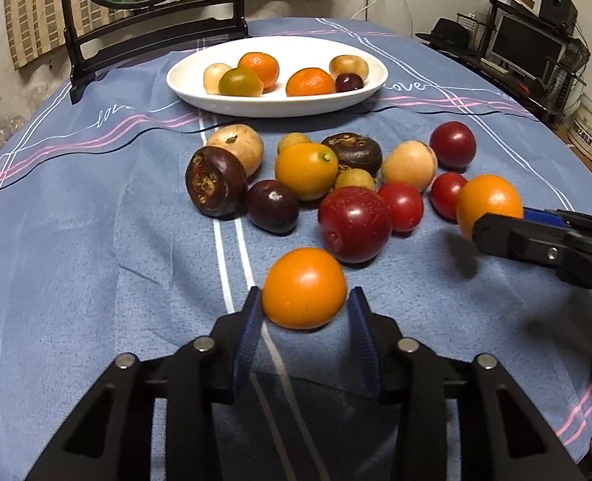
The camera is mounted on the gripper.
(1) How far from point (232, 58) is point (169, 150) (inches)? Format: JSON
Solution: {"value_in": 8.4}
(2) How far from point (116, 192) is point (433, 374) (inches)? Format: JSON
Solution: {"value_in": 8.6}
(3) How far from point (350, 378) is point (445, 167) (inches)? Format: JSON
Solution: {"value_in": 7.4}
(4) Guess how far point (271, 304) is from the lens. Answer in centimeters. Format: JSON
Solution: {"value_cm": 11.1}
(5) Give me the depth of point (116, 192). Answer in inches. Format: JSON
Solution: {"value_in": 6.7}
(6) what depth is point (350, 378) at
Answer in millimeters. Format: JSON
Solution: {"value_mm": 105}
